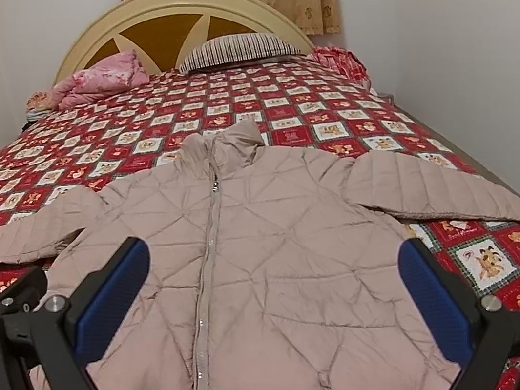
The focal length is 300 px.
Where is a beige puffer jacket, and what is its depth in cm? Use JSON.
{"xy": [273, 331], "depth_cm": 24.7}
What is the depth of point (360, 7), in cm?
186.7
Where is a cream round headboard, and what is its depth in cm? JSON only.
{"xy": [164, 23], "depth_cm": 169.3}
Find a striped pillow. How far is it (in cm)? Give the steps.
Position in the image: (238, 47)
Opposite edges: (185, 57), (286, 41)
Apparent size = sqrt((286 - 185)^2 + (57 - 41)^2) = 102 px
Actual size ≈ 54.0 cm
Distance from the camera = focal length * actual size / apparent size = 300 * 54.0 / 102 = 158.8 cm
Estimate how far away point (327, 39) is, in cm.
193.9
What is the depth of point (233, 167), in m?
0.568
